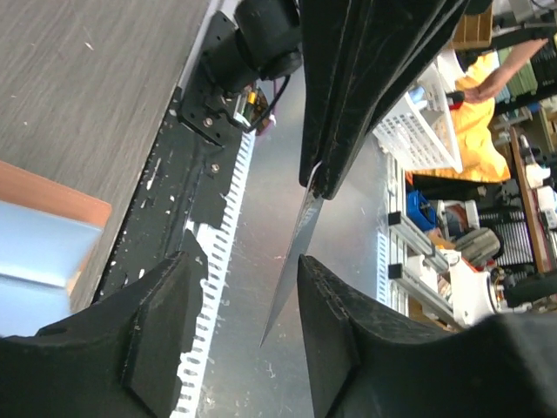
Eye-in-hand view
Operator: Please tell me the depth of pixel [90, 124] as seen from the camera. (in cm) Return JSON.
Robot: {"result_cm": 33.6}
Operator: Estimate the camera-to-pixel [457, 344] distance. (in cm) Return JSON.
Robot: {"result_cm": 4.2}
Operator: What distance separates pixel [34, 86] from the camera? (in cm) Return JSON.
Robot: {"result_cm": 30.5}
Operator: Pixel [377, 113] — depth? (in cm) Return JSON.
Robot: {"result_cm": 14.3}
